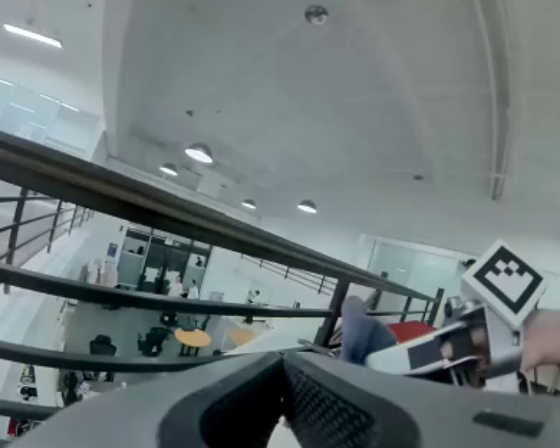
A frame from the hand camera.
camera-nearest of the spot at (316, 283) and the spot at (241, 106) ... The spot at (241, 106)
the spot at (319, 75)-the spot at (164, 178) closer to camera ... The spot at (319, 75)
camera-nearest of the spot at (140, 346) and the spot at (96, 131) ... The spot at (96, 131)
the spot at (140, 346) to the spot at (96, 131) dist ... 5.01 metres
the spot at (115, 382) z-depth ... 2.83 metres
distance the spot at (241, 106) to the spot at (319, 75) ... 1.70 metres
